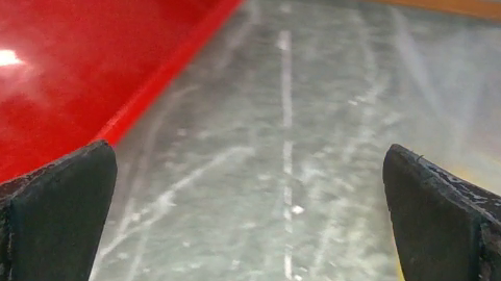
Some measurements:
TCP to the red plastic tray at column 33, row 33 along tool axis:
20.7 cm
lateral correction for the red plastic tray at column 33, row 33:
Left
